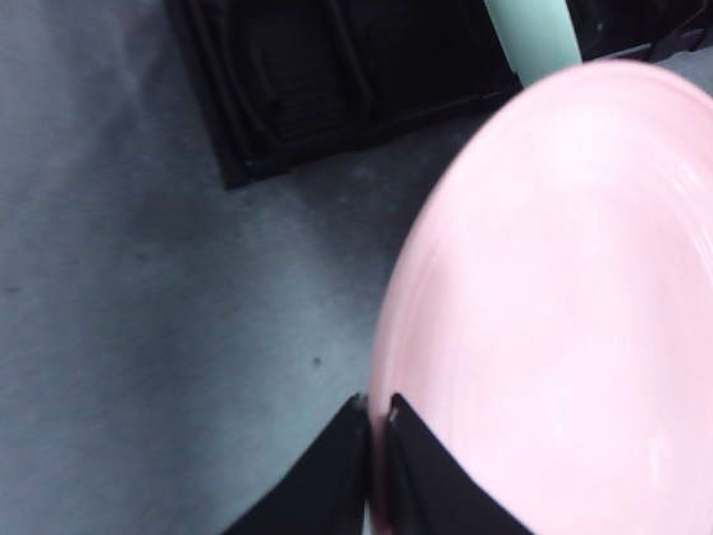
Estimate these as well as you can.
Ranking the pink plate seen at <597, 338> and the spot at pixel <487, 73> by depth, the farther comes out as the spot at pixel <487, 73>.
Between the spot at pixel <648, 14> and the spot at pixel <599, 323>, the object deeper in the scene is the spot at pixel <648, 14>.
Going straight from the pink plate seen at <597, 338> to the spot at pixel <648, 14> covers two hundred ninety-seven millimetres.
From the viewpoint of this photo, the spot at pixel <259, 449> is three hundred forty-nine millimetres away.
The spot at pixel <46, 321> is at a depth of three hundred forty-two millimetres.
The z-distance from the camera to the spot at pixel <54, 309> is three hundred forty-three millimetres.
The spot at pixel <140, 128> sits three hundred sixty-one millimetres from the camera.
